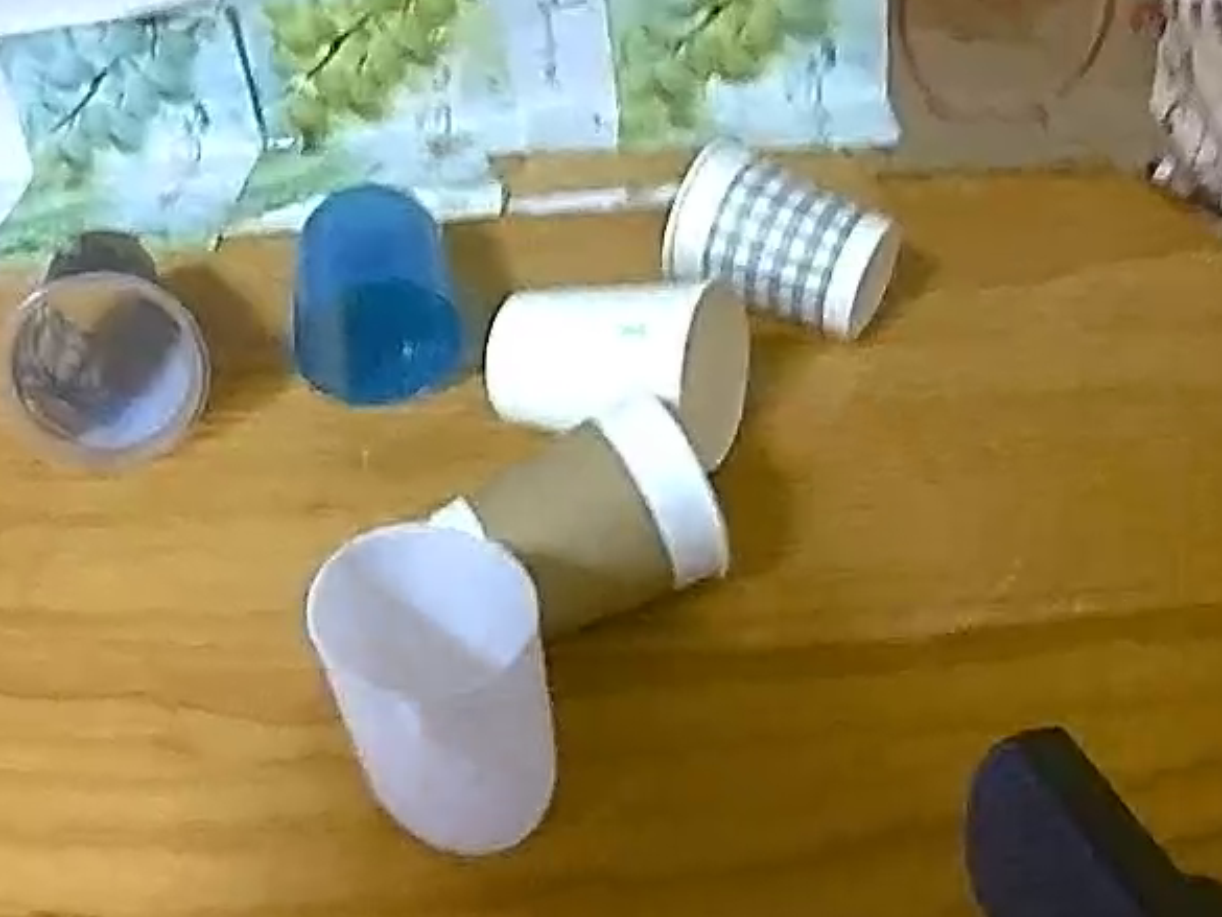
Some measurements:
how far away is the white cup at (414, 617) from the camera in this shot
36.5 cm.
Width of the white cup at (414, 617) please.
5.7 cm.
